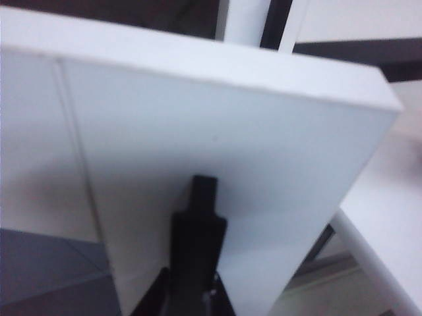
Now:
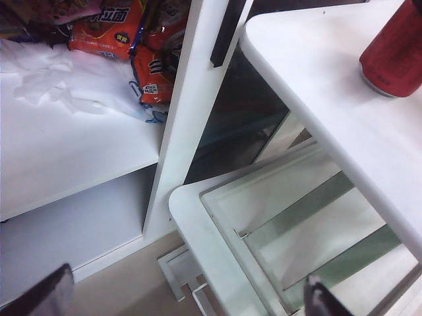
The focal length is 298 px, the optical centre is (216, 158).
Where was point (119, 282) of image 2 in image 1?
out of view
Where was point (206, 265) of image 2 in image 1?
out of view
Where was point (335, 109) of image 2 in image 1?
[411, 237]
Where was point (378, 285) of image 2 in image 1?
out of view
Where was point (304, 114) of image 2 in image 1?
[358, 241]
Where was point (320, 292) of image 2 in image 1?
on the gripper
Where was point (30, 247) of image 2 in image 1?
out of view
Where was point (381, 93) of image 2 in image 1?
out of view
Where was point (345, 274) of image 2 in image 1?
out of view
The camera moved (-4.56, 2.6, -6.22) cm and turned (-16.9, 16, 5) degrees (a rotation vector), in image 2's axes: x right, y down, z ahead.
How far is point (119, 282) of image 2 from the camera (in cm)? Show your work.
In image 1: out of view, so can't triangulate
Depth by eye ≈ 86.0 cm
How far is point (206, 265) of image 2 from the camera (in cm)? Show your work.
In image 1: out of view, so can't triangulate
Depth by eye ≈ 55.2 cm
